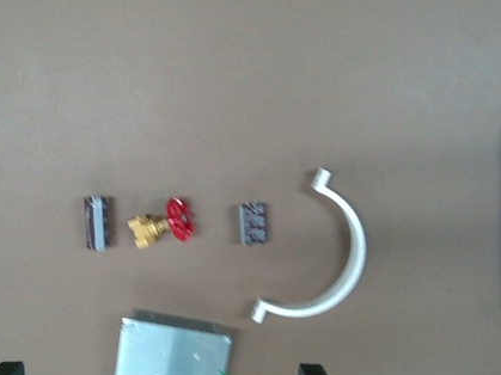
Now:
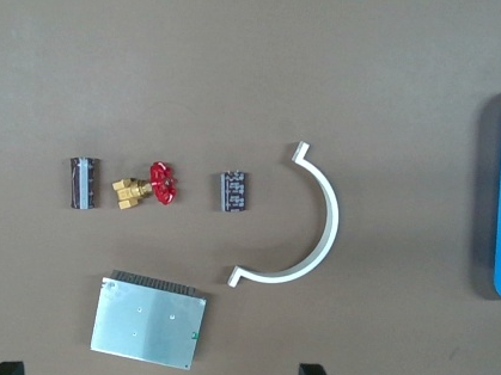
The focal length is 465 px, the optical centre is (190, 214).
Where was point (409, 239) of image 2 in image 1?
[440, 262]
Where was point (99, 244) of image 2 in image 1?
[117, 283]
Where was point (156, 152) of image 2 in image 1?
[170, 186]
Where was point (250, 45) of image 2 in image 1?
[262, 72]
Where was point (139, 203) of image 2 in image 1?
[156, 241]
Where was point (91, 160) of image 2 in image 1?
[105, 199]
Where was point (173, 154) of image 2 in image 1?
[189, 188]
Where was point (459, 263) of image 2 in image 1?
[495, 285]
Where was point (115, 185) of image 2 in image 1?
[130, 223]
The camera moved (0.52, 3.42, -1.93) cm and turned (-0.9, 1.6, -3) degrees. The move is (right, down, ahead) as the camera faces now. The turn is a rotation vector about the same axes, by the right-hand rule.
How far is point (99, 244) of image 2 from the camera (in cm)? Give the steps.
In image 1: (117, 283)
Lens distortion: small
Without the rotation = (117, 283) rotated by (0.9, -1.6, 3) degrees = (100, 272)
Parallax in y = 272 − 244 = 28 px
Pixels from centre = 272 − 214 = 58 px
Depth = (focal length × move down − pixels from centre × move ahead) / parallax = (465 × 3.42 − 58 × (-1.93)) / 28 = (1590.3 − (-111.94)) / 28 = 1702.24 / 28 = 60.8 cm
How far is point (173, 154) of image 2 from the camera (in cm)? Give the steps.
In image 1: (189, 188)
Lens distortion: small
Without the rotation = (189, 188) rotated by (0.9, -1.6, 3) degrees = (178, 180)
Parallax in y = 180 − 154 = 26 px
Pixels from centre = 180 − 214 = -34 px
Depth = (focal length × move down − pixels from centre × move ahead) / parallax = (465 × 3.42 − (-34) × (-1.93)) / 26 = (1590.3 − 65.62) / 26 = 1524.68 / 26 = 58.6 cm
